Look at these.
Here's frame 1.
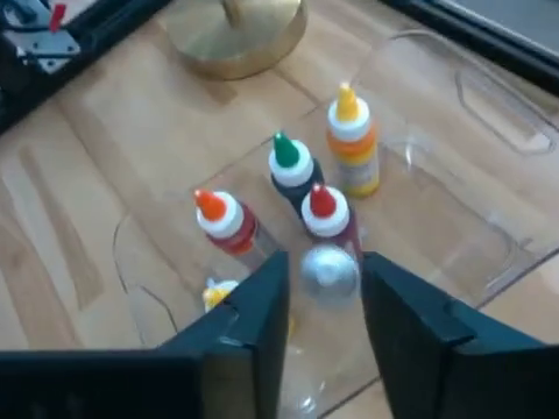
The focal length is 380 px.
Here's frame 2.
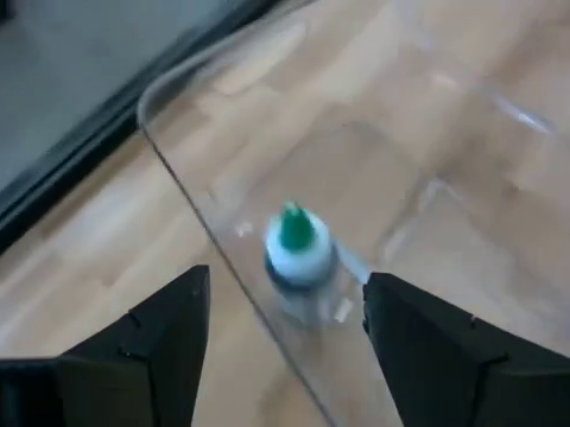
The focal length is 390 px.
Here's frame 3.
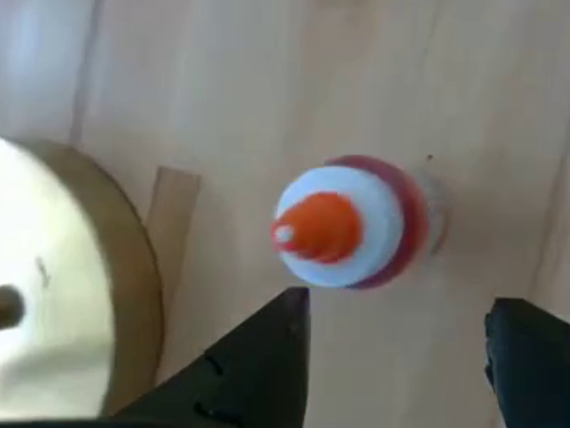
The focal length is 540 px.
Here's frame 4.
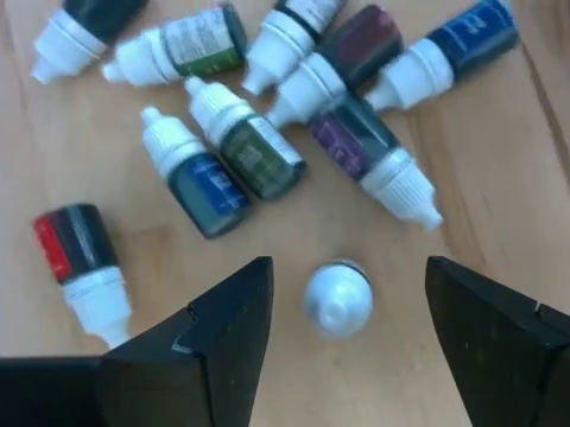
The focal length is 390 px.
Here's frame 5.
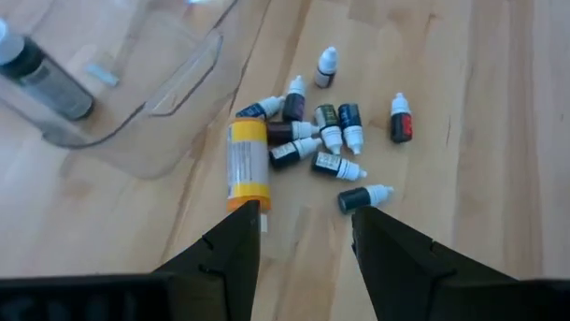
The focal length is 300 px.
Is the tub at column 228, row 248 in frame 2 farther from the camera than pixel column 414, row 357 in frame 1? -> Yes
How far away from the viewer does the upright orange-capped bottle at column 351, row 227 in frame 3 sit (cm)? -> 11.5
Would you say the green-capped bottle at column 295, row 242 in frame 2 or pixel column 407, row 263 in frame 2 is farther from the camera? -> pixel column 407, row 263 in frame 2
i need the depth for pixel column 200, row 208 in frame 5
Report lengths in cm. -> 26.2
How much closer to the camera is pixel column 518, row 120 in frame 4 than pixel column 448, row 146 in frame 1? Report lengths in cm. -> 20.5
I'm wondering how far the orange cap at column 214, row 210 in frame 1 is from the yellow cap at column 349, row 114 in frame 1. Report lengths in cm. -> 10.5
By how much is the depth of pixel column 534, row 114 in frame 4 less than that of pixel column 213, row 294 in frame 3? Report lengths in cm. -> 12.1
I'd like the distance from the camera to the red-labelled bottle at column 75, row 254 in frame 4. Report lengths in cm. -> 12.6
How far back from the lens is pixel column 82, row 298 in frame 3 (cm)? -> 22.6
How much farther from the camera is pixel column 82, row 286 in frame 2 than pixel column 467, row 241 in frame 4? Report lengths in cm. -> 15.2
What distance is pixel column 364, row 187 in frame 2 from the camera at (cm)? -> 28.9
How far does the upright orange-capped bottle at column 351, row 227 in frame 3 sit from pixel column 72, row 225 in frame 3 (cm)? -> 14.7
